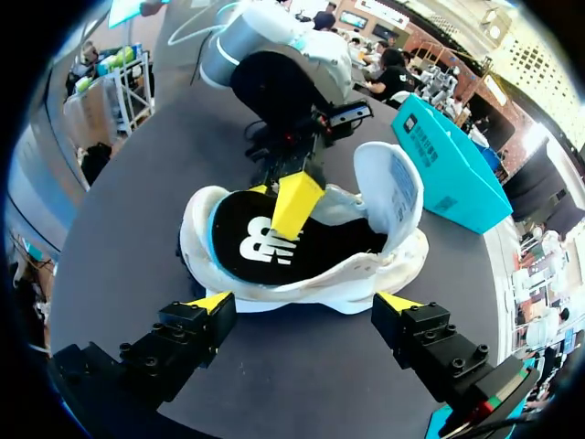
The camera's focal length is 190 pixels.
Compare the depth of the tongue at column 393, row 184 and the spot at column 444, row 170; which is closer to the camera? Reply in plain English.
I'd say the tongue at column 393, row 184.

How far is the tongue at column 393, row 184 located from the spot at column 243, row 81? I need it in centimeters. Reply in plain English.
About 14.3 cm, straight-line.

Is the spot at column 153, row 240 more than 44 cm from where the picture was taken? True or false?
false

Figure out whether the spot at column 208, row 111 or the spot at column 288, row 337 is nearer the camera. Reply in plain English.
The spot at column 288, row 337 is closer to the camera.

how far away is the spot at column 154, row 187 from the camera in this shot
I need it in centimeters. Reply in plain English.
It's about 21.5 cm away.

